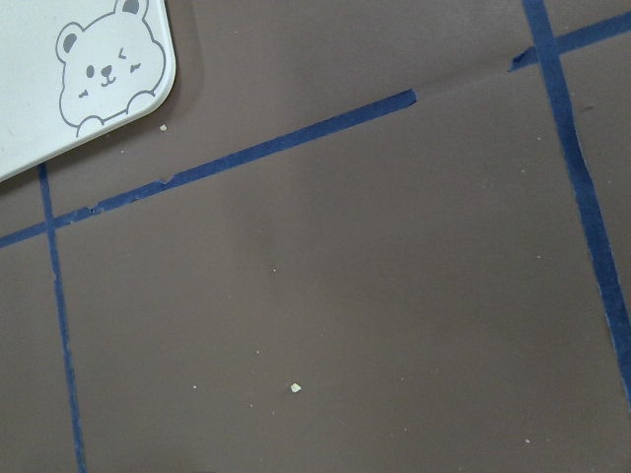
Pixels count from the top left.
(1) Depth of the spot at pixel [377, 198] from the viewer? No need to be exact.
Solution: 0.28 m
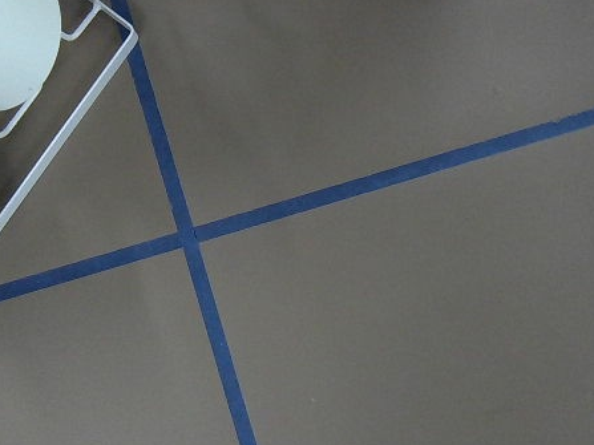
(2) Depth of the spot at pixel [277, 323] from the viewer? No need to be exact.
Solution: 0.38 m
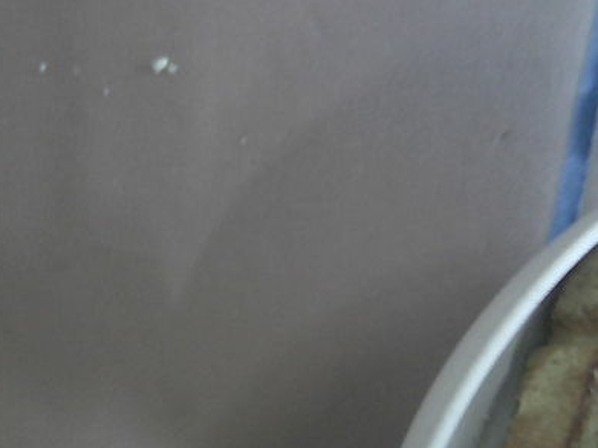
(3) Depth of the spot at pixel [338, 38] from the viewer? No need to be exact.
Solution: 0.18 m
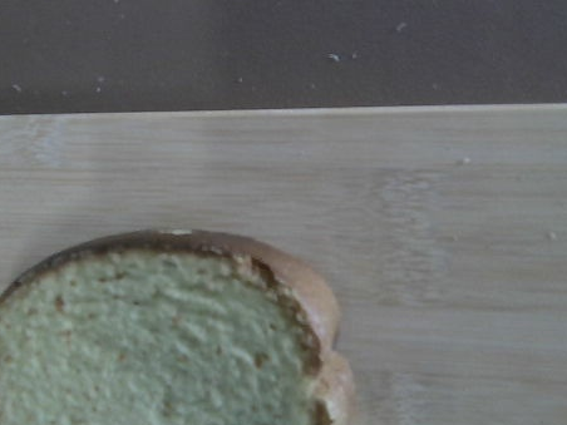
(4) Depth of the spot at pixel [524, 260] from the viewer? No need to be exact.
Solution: 0.16 m
